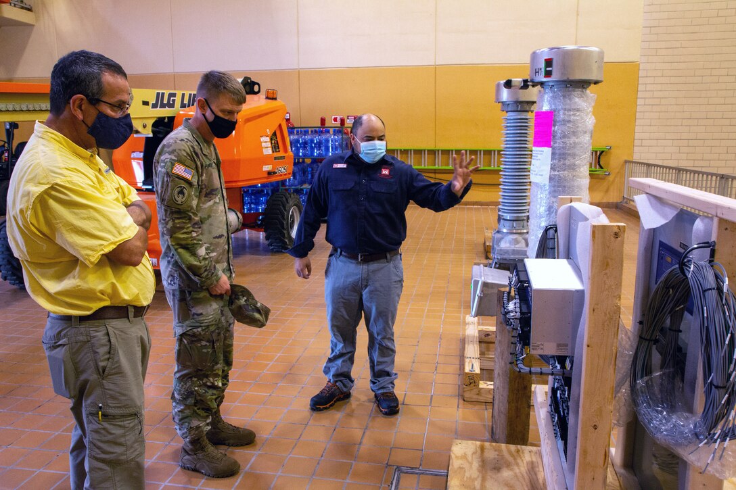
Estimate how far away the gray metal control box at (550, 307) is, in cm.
187.7
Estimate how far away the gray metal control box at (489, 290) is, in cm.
278.9
